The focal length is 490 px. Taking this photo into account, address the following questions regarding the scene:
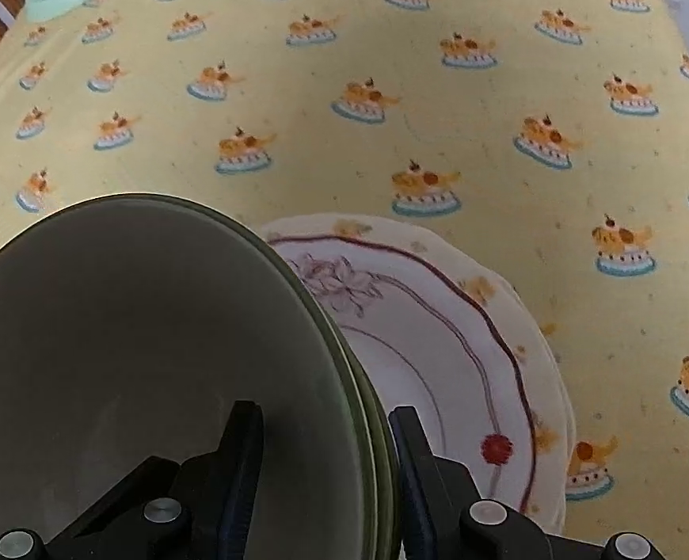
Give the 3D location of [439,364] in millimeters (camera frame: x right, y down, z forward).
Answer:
(38, 34, 192)

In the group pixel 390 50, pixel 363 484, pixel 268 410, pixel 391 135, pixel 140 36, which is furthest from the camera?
pixel 140 36

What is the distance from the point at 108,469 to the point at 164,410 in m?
0.029

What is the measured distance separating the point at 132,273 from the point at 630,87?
319 millimetres

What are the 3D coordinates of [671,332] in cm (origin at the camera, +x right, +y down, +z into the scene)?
(17.2, 2.6, 21.3)

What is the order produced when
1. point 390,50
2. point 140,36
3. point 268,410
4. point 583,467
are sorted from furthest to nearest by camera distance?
point 140,36 → point 390,50 → point 583,467 → point 268,410

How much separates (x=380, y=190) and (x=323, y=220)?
6.0cm

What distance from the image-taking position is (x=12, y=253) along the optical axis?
0.106 m

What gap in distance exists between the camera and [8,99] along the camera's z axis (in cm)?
37.9

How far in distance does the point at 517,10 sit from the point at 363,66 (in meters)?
0.130

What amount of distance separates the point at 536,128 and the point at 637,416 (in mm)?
172

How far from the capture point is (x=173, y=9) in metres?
0.373

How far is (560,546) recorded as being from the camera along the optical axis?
0.237ft

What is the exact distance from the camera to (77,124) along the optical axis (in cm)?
33.8

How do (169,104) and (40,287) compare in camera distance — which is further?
(169,104)

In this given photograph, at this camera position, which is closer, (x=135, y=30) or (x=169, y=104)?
(x=169, y=104)

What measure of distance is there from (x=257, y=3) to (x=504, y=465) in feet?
1.227

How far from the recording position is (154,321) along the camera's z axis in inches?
4.88

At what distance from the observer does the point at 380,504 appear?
3.26 inches

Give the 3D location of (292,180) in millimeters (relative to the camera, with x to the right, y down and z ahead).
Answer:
(-30, -58, 280)

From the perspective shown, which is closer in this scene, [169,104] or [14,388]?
[14,388]

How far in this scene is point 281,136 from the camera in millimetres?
294

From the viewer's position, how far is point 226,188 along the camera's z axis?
0.940ft
